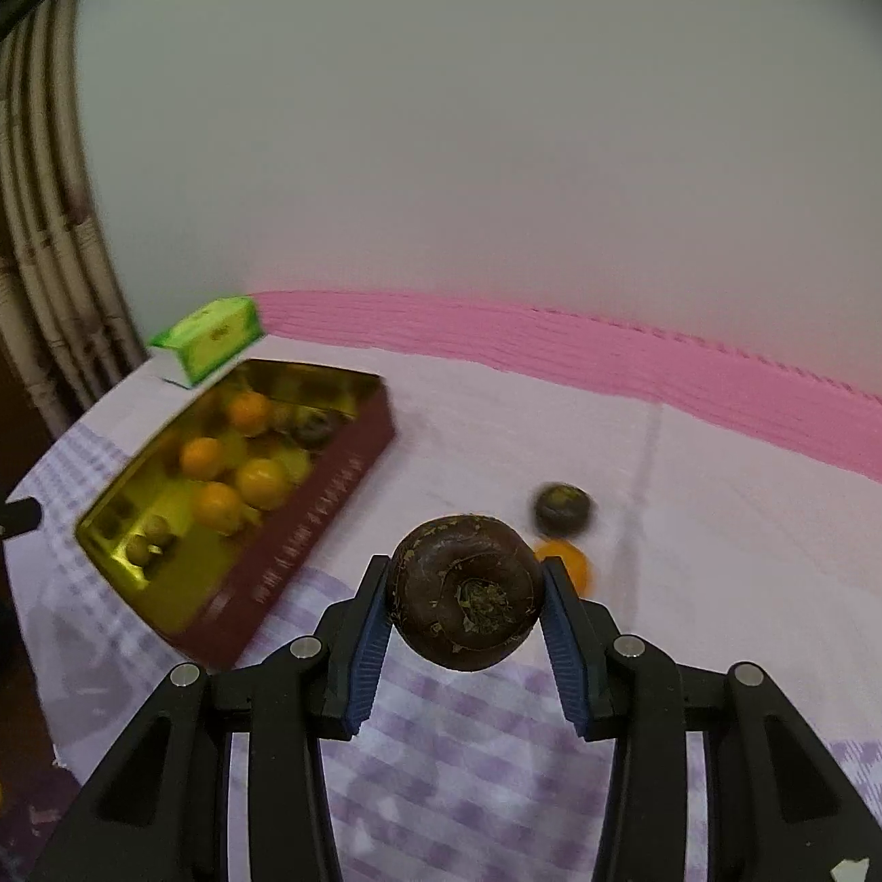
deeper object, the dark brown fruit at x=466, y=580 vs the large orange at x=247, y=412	the large orange
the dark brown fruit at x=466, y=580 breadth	4.0 cm
